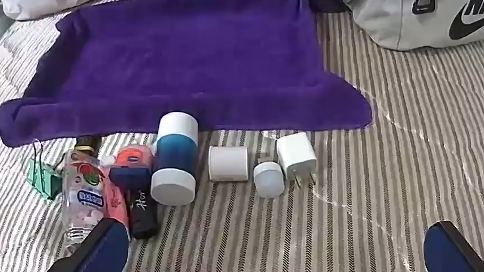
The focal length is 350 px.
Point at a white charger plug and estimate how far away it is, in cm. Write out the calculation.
Location: (297, 154)
Edges: (291, 134), (301, 177)
Size in pixels = sqrt((301 - 291)^2 + (177 - 134)^2) = 44 px
True size ≈ 3.6 cm
Distance from the camera = focal length * true size / size in pixels = 350 * 3.6 / 44 = 28.6 cm
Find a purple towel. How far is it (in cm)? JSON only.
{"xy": [185, 65], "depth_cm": 38.6}
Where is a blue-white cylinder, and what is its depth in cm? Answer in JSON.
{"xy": [172, 159], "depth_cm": 26.6}
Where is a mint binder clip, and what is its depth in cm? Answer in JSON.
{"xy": [40, 177], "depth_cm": 27.1}
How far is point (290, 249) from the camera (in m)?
0.248
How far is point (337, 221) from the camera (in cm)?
26.2
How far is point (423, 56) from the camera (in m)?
0.400
